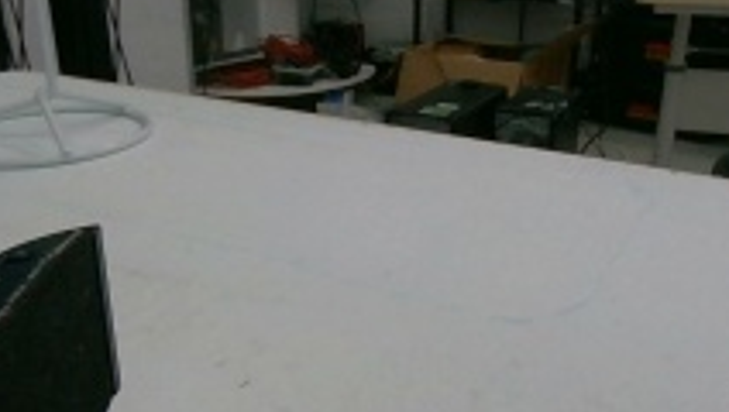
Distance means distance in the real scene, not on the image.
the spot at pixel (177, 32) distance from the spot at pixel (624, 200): 1.867 m
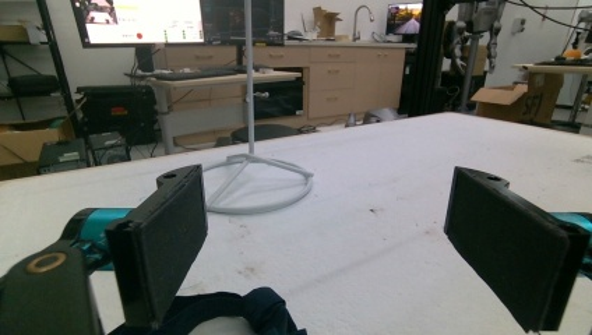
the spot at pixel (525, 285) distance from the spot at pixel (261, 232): 0.194 m
